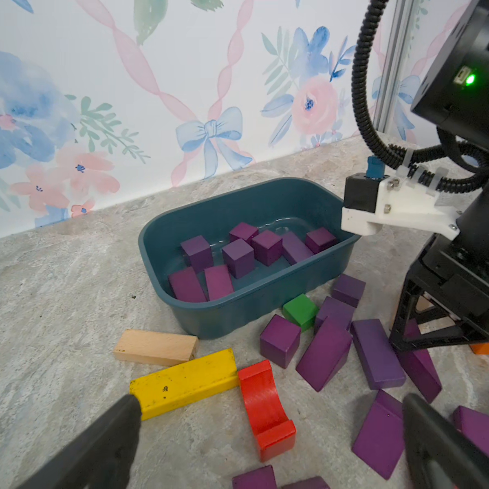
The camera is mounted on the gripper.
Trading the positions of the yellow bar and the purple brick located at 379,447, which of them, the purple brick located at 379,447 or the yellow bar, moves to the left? The purple brick.
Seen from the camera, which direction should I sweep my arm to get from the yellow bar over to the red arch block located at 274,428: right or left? Right.
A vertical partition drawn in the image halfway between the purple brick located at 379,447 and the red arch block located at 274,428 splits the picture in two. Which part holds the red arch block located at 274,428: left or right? Left.
